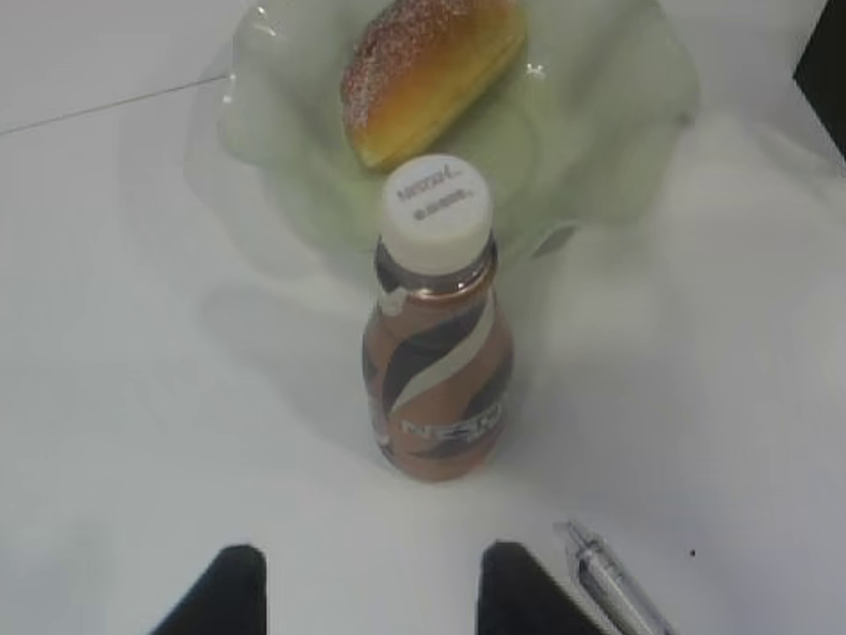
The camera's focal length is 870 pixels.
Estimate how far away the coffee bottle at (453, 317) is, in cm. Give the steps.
Real span ~ 4.4 cm
Opposite edges: (372, 317), (503, 317)
Span in pixels = 503 - 372 = 131 px
Depth = focal length * real span / span in pixels = 870 * 4.4 / 131 = 29.2 cm
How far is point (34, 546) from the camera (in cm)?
38.2
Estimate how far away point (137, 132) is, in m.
0.481
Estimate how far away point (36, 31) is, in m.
0.522
